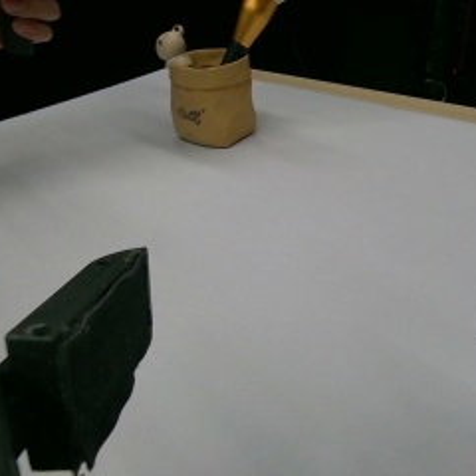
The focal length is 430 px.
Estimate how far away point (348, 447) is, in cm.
17.3
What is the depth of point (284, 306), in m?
0.240
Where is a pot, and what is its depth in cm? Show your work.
Position in the image: (211, 98)
Opposite edges: (171, 101), (250, 94)
Span in the image = √((250 − 171)² + (101 − 94)²) = 79 px
Physical span ≈ 7.7 cm
Distance from the camera = focal length × physical span ÷ span in the image = 430 × 7.7 ÷ 79 = 41.9 cm
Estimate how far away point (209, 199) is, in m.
0.344
